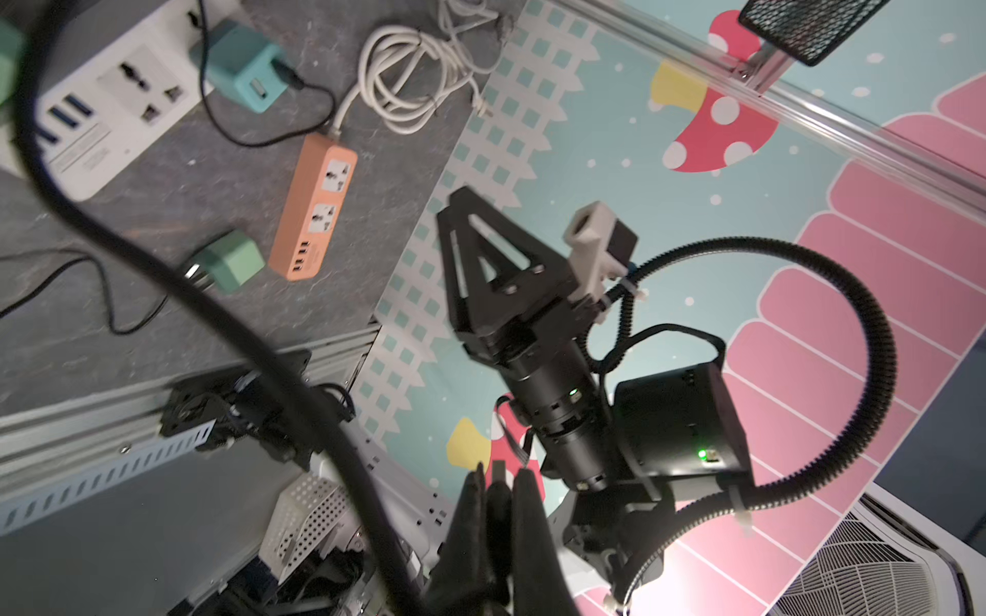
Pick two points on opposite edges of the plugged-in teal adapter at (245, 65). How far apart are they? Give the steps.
Real size ~ 4.5 cm
Edges: (229, 98), (261, 34)
Size in pixels = sqrt((261 - 229)**2 + (98 - 34)**2) = 72 px
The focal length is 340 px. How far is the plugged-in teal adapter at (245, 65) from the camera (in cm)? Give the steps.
Depth = focal length * real size / size in pixels = 340 * 4.5 / 72 = 21.2 cm
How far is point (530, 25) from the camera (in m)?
0.694
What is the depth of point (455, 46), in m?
0.447
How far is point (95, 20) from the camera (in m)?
0.197
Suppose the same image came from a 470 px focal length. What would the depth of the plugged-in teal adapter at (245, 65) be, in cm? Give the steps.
Depth = focal length * real size / size in pixels = 470 * 4.5 / 72 = 29.4 cm
